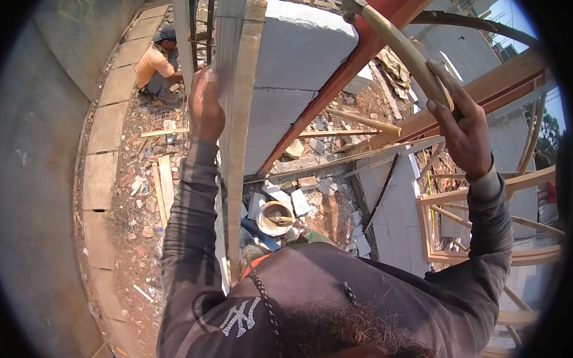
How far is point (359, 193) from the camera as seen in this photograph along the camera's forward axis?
1729 mm

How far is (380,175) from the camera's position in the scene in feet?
4.610

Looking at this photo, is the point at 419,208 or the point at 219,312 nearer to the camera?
the point at 219,312

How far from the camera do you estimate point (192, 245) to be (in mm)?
317

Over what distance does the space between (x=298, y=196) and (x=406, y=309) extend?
4.667 ft

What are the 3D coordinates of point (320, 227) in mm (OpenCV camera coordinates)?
(303, 424, 1640)

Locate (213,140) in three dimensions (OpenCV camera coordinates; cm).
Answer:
(-12.8, -6.9, 31.7)

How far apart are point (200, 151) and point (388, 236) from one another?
165.0 centimetres

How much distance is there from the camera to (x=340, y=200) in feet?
5.656

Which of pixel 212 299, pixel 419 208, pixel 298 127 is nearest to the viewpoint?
pixel 212 299

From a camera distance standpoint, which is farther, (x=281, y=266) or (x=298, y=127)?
(x=298, y=127)

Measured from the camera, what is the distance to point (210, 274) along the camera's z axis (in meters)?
0.300

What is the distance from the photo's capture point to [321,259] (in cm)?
33.9

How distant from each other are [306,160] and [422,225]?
1.048m

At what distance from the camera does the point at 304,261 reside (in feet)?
1.127

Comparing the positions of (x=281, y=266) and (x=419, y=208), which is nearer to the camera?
(x=281, y=266)

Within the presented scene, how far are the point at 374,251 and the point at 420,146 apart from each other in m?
1.103

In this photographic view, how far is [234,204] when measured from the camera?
356mm

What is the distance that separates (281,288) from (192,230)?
19.2 cm

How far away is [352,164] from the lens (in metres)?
1.751

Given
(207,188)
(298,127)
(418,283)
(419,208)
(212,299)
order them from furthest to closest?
(419,208) > (298,127) > (207,188) > (212,299) > (418,283)

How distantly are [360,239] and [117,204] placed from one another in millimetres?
2355

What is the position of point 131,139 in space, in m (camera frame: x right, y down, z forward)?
(-1.549, -0.400, 1.440)
